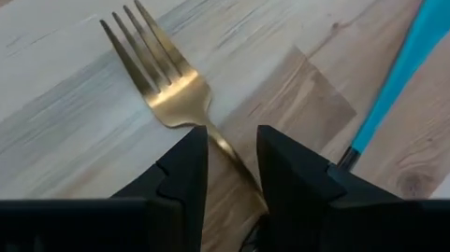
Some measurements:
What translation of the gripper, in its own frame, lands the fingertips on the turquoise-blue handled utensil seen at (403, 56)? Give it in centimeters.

The gripper should go 8.4 centimeters to the right, 2.0 centimeters up and 4.3 centimeters forward.

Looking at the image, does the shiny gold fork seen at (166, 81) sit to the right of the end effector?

No

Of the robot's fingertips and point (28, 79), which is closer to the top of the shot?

Point (28, 79) is nearer the top of the shot than the robot's fingertips.

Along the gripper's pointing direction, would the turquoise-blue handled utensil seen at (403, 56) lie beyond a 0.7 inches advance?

Yes

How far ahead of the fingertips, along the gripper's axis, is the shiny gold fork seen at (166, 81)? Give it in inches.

0.9 inches.

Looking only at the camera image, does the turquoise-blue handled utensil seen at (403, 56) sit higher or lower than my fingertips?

In the camera image, the turquoise-blue handled utensil seen at (403, 56) appears higher than the fingertips.

